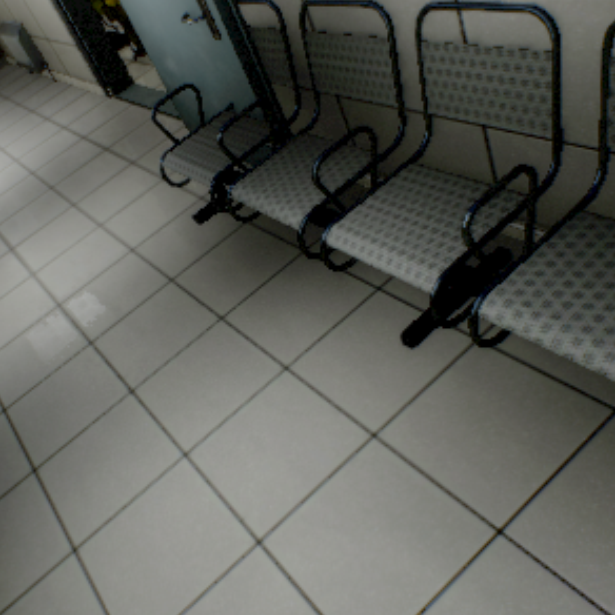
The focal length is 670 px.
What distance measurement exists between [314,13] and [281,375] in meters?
1.47

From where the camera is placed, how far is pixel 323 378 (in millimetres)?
2508

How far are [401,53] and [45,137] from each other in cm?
410

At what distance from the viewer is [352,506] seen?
2093mm

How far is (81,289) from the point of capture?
3.57 meters

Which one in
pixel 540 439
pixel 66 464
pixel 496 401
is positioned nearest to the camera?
pixel 540 439

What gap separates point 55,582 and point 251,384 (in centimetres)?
97

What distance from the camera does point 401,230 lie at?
2202mm

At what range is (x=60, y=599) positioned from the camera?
7.19 feet

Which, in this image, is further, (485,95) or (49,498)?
(49,498)

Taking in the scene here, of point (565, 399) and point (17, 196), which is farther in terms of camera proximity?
point (17, 196)

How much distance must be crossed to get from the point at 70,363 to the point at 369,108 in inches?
70.6

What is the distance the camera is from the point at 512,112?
2135 mm

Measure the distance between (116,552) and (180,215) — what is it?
2031mm

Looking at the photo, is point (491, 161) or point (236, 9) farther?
point (236, 9)

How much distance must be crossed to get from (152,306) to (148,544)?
4.22ft

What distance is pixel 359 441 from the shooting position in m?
2.26

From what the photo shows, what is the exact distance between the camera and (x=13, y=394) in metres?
3.09

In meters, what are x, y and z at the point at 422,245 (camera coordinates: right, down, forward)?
(0.34, -0.19, 2.11)

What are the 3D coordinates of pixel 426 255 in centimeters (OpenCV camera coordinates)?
(34, -16, 207)

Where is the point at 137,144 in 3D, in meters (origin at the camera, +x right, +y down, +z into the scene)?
(-1.25, -1.19, 4.74)

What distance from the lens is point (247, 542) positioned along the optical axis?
6.96 ft

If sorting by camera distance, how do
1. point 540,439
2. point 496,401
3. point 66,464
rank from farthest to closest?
point 66,464 → point 496,401 → point 540,439
